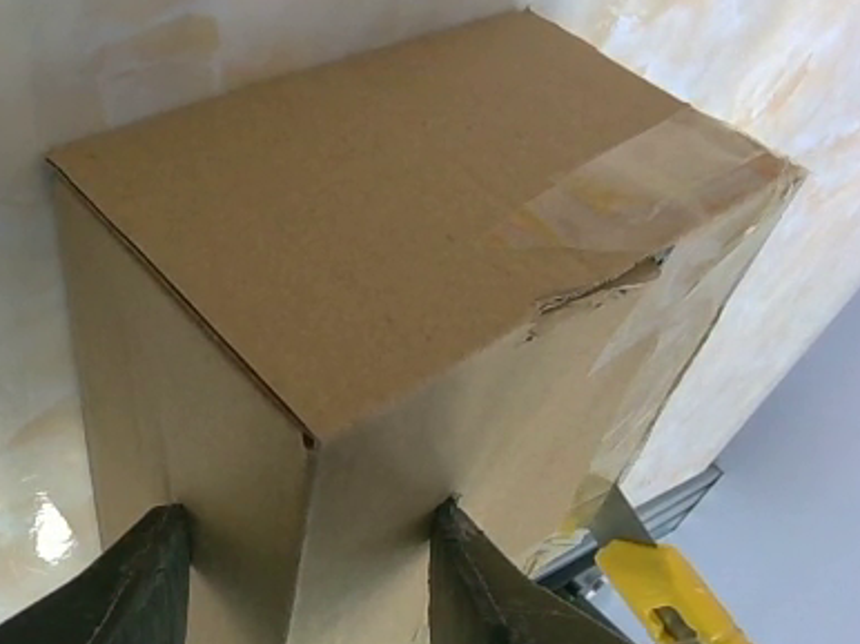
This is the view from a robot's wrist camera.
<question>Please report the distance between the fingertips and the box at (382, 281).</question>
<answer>The box at (382, 281) is 5.5 centimetres away.</answer>
